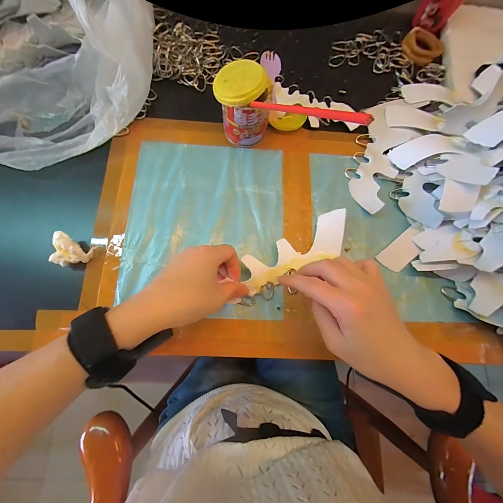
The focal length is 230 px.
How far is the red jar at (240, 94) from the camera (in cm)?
30.6
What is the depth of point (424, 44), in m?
0.39
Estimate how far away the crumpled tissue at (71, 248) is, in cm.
28.3
